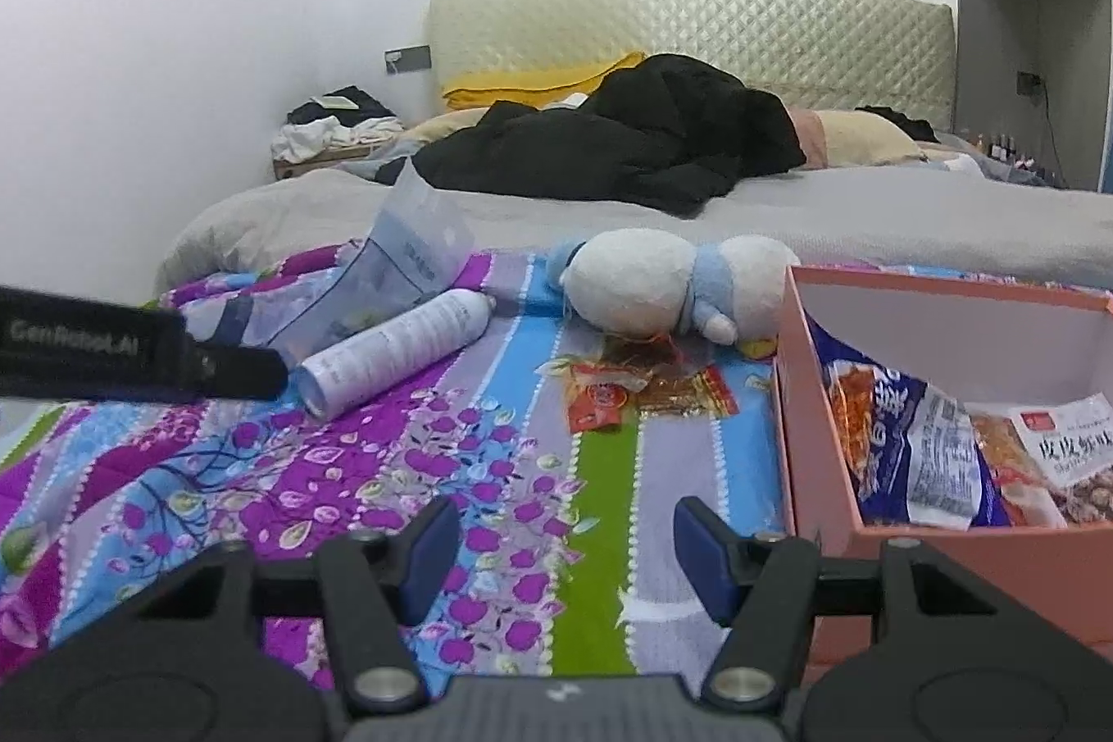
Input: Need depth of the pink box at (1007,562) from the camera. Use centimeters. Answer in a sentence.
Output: Seen from the camera, the pink box at (1007,562) lies at a depth of 19.2 centimeters.
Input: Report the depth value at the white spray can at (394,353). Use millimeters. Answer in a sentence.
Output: The white spray can at (394,353) appears at a camera distance of 537 millimeters.
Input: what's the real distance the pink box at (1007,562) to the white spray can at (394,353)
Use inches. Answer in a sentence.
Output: The direct distance between the pink box at (1007,562) and the white spray can at (394,353) works out to 19.3 inches.
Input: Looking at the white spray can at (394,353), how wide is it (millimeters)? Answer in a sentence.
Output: Measured across, the white spray can at (394,353) comes to 56 millimeters.
